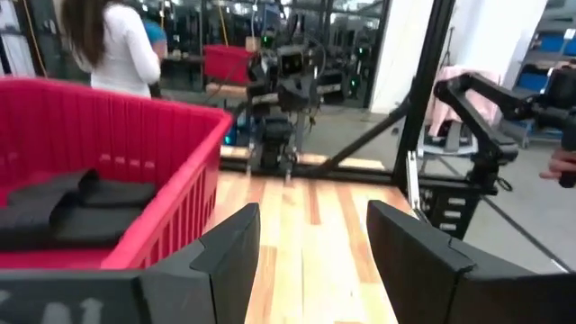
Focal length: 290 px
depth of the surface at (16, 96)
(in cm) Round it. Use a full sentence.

From the viewpoint of this photo, the surface at (16, 96) is 55 cm away.

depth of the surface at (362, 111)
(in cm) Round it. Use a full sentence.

From the viewpoint of this photo, the surface at (362, 111) is 559 cm away.

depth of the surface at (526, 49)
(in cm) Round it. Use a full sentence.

From the viewpoint of this photo, the surface at (526, 49) is 459 cm away.

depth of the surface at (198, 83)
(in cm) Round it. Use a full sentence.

From the viewpoint of this photo, the surface at (198, 83) is 487 cm away.

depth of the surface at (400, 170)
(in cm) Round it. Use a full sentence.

From the viewpoint of this photo, the surface at (400, 170) is 80 cm away.

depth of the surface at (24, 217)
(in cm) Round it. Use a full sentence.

From the viewpoint of this photo, the surface at (24, 217) is 43 cm away.

